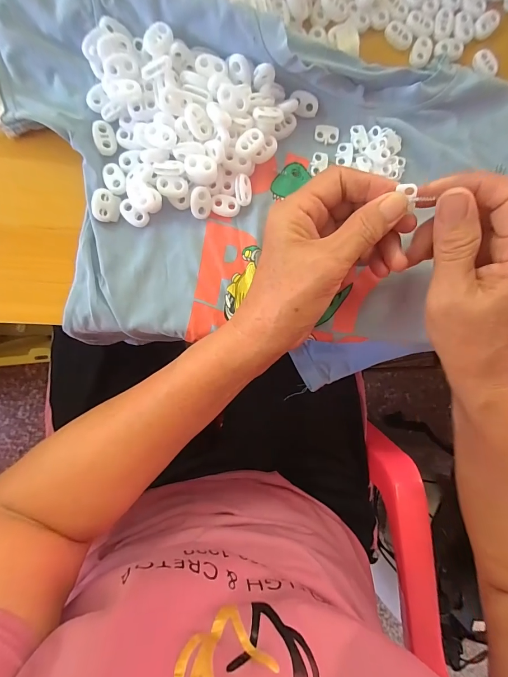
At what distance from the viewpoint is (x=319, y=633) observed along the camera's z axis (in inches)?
7.80

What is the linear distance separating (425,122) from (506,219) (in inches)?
5.11

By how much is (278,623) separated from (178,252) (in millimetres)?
253

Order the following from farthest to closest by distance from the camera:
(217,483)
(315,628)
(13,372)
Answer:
1. (13,372)
2. (217,483)
3. (315,628)

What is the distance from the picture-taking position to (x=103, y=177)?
0.779 ft

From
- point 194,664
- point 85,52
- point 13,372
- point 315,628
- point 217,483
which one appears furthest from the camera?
point 13,372

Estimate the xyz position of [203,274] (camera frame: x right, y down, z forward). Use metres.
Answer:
(-0.039, -0.049, 0.252)

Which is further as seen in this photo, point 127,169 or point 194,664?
point 127,169

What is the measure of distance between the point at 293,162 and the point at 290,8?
0.336 ft

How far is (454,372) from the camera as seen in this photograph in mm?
221

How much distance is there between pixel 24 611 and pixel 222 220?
273mm

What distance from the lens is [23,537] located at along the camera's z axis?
0.206 meters

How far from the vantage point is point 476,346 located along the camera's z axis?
0.199 metres

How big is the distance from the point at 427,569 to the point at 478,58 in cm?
45.7

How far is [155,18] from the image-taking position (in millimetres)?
218

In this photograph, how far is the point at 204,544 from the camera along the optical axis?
0.257m

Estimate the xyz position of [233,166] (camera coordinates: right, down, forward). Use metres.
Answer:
(-0.016, -0.128, 0.243)

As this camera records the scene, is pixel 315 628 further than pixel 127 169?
No

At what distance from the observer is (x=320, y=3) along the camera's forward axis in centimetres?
24.1

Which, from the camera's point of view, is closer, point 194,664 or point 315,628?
point 194,664

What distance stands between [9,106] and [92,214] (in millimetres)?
90

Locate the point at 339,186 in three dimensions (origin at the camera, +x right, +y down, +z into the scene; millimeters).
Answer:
(53, -94, 202)

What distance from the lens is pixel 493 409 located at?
0.216 metres
